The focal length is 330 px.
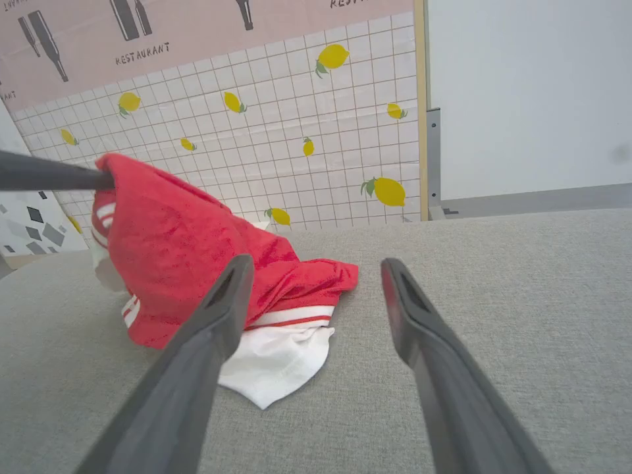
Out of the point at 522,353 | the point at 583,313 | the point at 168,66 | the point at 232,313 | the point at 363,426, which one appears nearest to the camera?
the point at 232,313

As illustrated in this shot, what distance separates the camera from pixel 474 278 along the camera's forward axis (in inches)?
11.77

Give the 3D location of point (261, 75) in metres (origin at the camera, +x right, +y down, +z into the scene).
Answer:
(-0.138, -0.411, 0.815)

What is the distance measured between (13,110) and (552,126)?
1656 millimetres

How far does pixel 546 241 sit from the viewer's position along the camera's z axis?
33.5 centimetres

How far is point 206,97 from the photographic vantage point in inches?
34.08

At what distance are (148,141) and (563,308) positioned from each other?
1.05 meters

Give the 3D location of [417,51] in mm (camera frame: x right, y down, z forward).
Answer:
(230, -422, 733)

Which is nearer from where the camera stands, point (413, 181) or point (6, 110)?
point (413, 181)

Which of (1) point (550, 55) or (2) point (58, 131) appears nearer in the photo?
(1) point (550, 55)

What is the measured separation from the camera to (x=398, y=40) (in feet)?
2.39

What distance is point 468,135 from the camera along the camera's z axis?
979 mm

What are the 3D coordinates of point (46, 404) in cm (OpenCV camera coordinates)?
(-22.0, 13.7, 25.1)

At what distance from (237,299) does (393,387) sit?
0.17 meters

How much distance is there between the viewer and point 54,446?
0.22 metres

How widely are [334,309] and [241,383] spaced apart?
0.326 feet

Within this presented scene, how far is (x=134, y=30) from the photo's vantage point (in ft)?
2.64

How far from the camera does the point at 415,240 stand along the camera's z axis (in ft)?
1.25

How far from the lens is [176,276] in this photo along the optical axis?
9.32 inches

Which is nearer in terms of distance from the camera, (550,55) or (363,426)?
(363,426)

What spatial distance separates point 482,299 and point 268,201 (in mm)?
791

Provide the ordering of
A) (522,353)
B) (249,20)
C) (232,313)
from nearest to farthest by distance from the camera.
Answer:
(232,313), (522,353), (249,20)

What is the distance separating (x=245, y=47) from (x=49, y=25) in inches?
22.25
